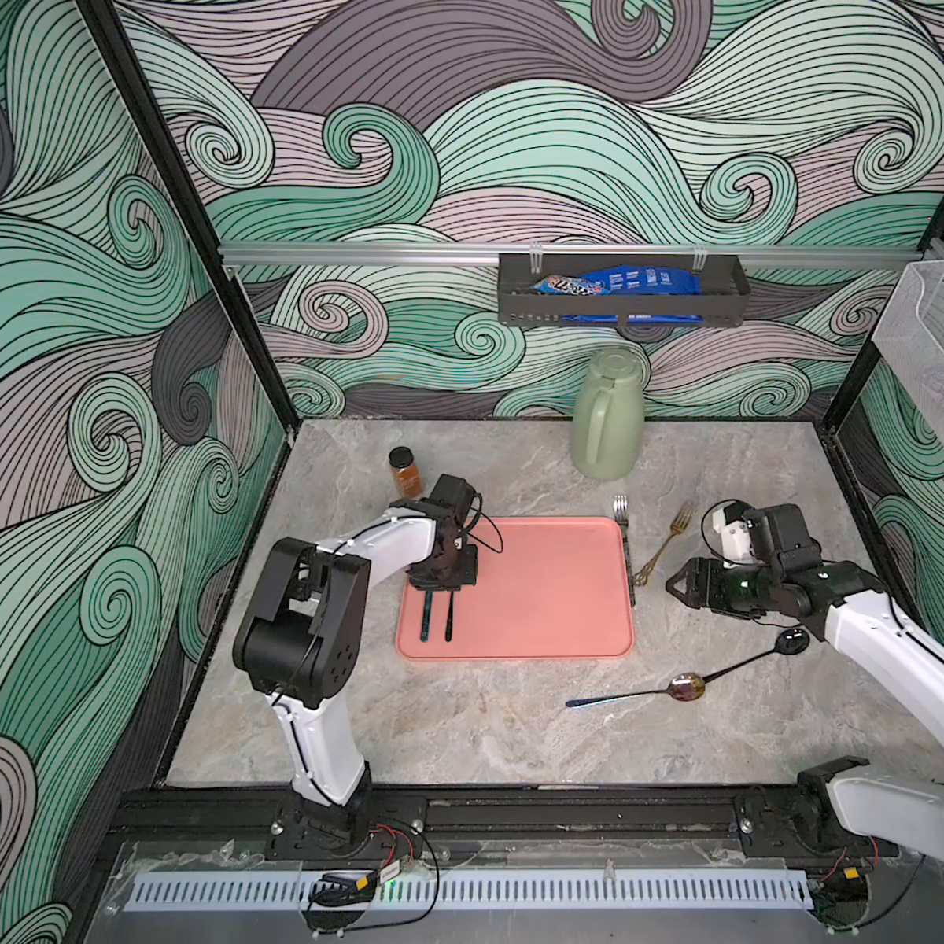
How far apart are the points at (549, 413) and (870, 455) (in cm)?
66.5
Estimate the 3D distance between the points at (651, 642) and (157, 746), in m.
0.762
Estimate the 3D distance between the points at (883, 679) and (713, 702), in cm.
37.1
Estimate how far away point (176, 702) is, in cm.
89.2
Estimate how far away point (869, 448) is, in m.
1.161
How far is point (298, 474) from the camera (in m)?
1.142
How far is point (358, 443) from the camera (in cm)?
120.0
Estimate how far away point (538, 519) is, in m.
1.071
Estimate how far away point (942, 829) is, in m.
0.490
